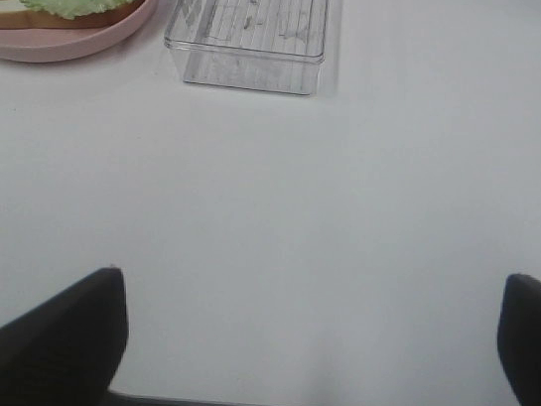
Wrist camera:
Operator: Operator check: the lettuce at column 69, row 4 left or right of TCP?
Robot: Left.
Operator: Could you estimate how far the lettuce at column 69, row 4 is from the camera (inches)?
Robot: 17.7 inches.
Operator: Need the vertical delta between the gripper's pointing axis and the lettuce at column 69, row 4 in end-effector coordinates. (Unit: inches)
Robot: 2.3 inches up.
